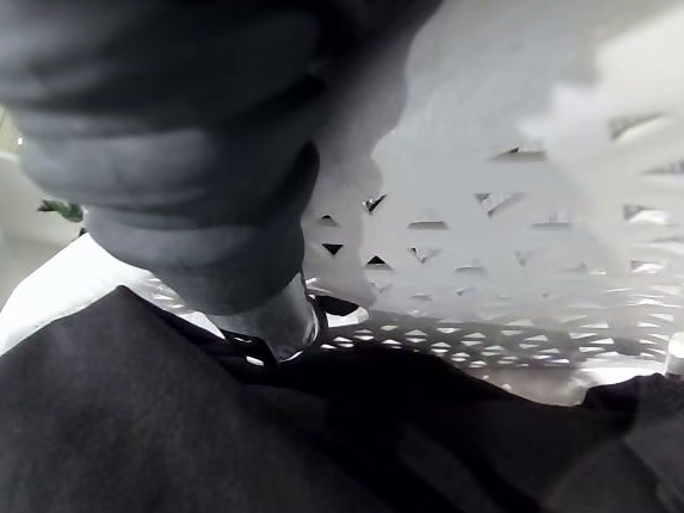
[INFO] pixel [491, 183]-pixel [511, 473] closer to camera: Pixel [491, 183]
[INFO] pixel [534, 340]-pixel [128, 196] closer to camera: Pixel [128, 196]
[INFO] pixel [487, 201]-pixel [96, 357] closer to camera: Pixel [487, 201]
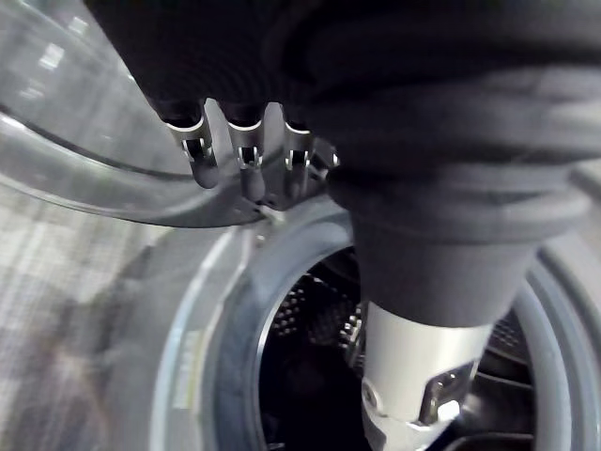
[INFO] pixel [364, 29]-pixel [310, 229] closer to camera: Pixel [364, 29]
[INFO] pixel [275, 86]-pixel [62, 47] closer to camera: Pixel [275, 86]
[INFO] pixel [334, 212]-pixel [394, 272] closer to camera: Pixel [394, 272]
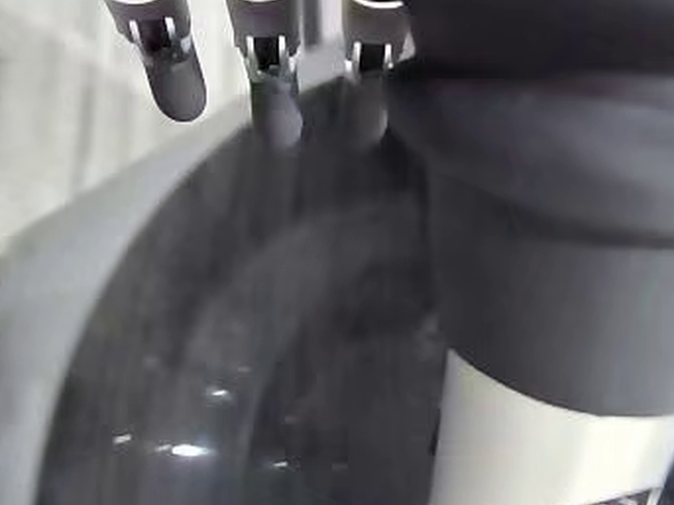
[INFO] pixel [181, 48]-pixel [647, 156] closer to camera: Pixel [647, 156]
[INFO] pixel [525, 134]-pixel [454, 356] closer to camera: Pixel [525, 134]
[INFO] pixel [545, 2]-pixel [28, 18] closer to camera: Pixel [545, 2]
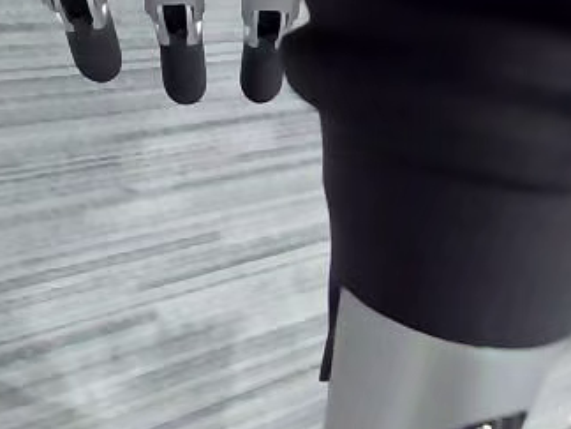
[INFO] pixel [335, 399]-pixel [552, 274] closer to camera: Pixel [552, 274]
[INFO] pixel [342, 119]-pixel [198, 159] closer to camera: Pixel [342, 119]
